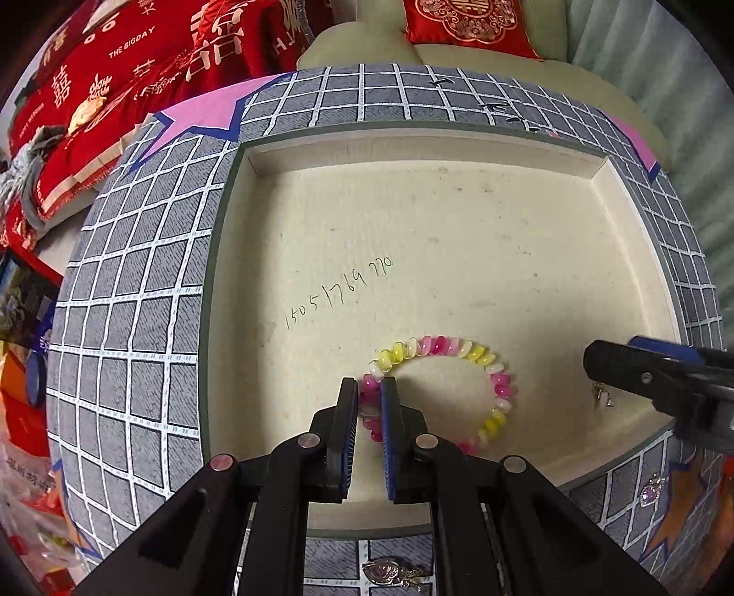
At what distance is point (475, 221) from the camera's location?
15.7 centimetres

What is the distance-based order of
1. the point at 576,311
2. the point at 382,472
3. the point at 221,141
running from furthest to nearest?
the point at 221,141 > the point at 576,311 > the point at 382,472

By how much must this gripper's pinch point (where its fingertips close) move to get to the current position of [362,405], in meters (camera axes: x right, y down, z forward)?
(-0.003, 0.008, -0.005)

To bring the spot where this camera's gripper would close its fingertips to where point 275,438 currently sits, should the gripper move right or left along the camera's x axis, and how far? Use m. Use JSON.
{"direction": "left", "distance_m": 0.046}

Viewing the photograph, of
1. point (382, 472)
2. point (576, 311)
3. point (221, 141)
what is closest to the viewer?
point (382, 472)

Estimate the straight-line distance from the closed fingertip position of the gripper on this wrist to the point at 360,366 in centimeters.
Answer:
1.1

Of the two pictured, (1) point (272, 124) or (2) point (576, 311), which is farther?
(1) point (272, 124)

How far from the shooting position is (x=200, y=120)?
0.703 ft

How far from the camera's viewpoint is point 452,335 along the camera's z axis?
13.6 centimetres

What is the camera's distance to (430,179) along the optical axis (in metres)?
0.168

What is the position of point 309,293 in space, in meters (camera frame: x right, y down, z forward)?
(-0.032, -0.010, 0.145)

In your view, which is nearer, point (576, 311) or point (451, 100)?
point (576, 311)

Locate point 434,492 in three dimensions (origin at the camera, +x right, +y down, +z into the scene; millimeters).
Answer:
(16, 45, 60)

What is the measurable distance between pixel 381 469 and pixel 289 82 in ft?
1.182

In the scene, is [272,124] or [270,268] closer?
[270,268]

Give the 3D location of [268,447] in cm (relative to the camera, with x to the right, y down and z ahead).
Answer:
(-5.0, 6.6, 12.2)

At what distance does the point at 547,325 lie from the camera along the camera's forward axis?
137mm

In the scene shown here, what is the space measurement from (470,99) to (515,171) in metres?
0.110

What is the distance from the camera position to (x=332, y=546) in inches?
4.24

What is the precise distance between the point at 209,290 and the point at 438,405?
12.0cm

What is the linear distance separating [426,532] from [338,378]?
3.21 inches

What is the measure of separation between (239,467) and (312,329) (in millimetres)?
82

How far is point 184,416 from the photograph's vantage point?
0.421 ft

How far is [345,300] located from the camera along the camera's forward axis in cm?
14.3

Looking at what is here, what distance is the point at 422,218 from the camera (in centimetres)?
15.8

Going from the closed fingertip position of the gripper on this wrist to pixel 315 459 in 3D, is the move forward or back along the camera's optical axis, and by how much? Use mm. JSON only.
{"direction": "back", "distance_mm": 59}

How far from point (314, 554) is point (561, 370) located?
166 mm
